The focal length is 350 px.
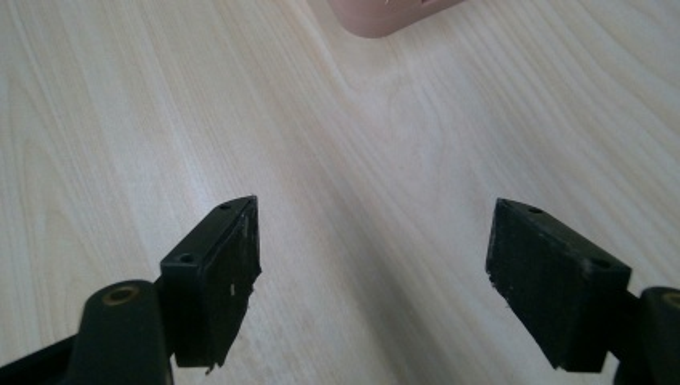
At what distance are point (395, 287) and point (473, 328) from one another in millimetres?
36

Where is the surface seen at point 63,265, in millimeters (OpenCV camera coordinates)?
(-132, 34, 165)

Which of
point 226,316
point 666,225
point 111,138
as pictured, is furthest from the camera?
point 111,138

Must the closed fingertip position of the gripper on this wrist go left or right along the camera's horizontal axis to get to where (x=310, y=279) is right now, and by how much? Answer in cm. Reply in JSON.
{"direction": "left", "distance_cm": 2.2}

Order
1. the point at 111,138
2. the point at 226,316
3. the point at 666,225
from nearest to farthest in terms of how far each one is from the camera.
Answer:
the point at 226,316 < the point at 666,225 < the point at 111,138

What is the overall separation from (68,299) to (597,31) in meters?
0.284

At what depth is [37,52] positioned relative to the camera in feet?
0.640

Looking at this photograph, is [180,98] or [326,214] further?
[180,98]

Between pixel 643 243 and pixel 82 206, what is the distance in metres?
0.258

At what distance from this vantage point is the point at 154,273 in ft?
0.527

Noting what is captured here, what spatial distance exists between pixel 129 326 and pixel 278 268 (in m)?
0.103

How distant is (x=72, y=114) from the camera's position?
0.603ft

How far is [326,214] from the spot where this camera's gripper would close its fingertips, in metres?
0.050

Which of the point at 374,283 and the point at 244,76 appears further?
the point at 244,76

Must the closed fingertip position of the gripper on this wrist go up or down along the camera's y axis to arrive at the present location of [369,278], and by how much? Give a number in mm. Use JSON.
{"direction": "down", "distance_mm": 29}

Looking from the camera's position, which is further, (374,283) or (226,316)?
(374,283)

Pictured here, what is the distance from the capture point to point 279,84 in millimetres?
178

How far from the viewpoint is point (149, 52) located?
18.9 cm

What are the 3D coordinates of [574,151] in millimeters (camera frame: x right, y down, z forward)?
(107, -19, 157)

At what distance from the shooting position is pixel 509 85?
0.166 m

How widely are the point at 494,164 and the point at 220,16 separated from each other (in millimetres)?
163

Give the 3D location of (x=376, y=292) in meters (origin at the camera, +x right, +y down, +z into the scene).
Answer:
(0.016, 0.043, 0.151)

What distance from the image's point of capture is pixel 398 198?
159 mm

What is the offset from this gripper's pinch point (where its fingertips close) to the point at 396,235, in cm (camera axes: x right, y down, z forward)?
(1.7, 1.0, 4.3)

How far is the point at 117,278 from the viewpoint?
0.531ft

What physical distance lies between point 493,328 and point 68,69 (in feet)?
0.826

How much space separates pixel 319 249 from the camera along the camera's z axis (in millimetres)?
157
